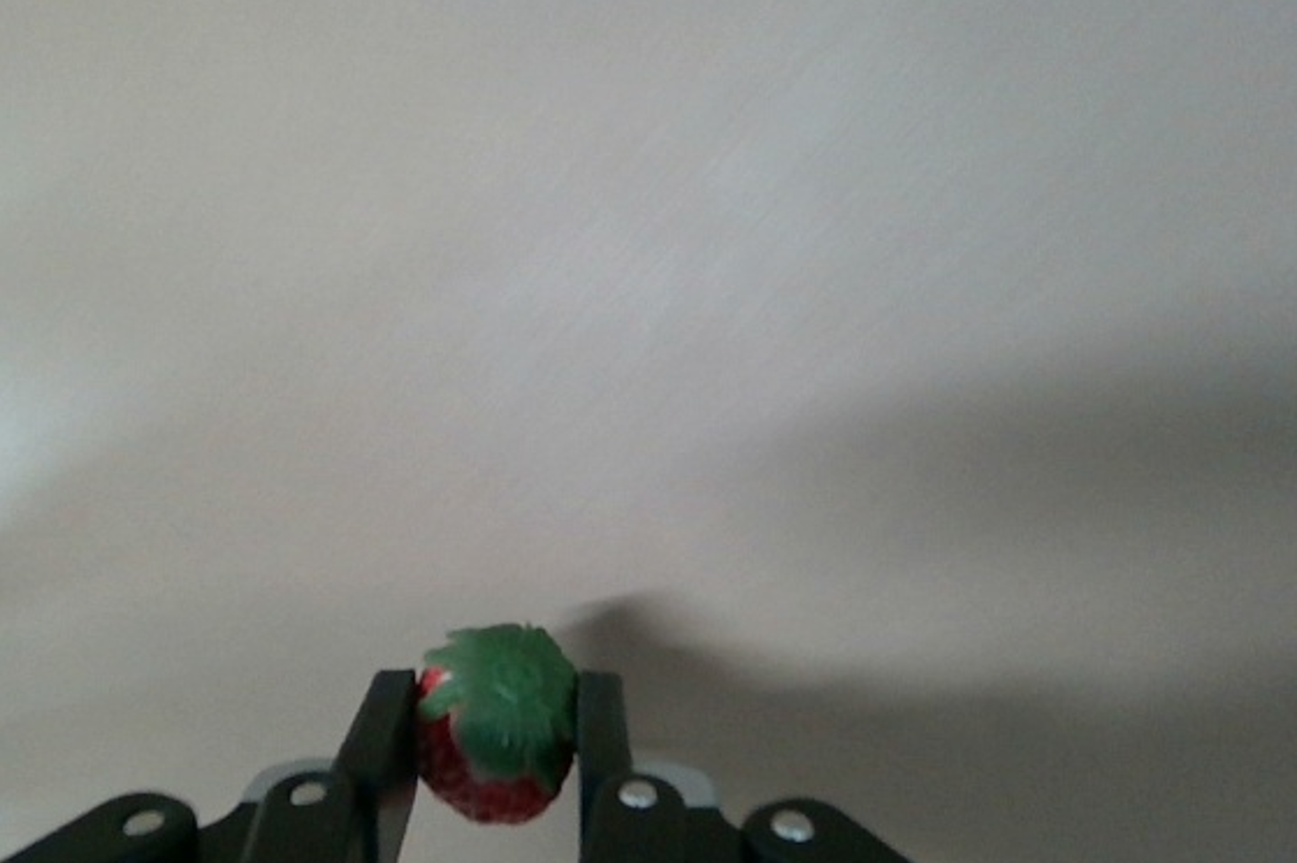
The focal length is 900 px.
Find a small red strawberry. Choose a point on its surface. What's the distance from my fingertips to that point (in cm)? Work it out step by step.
Where the fingertips would meet: pixel (501, 727), depth ≈ 16.4 cm
Small red strawberry: pixel (495, 711), depth ≈ 14.3 cm
Forward = object depth − fingertip depth = 14.3 − 16.4 = -2.1 cm
Right of the fingertips ≈ 0.0 cm
Down from the fingertips ≈ -1.0 cm
Total distance = √(forward² + right² + down²) = √((-2.1)² + 0.0² + (-1.0)²) = 2.3 cm
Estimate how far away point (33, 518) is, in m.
0.26
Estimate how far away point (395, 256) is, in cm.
20.6
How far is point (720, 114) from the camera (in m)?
0.17
